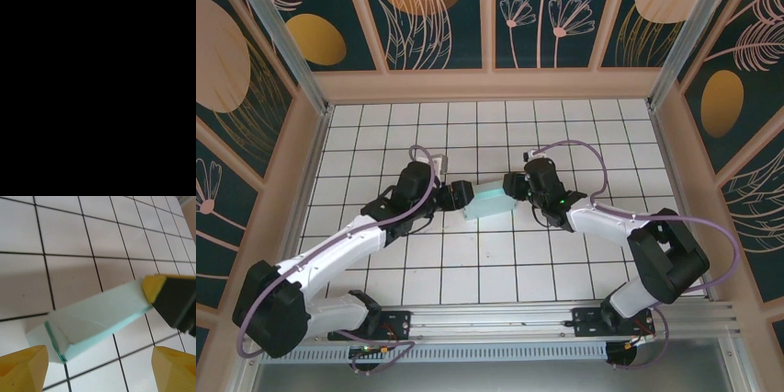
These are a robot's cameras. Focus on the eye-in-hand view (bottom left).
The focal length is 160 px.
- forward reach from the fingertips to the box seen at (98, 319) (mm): 56
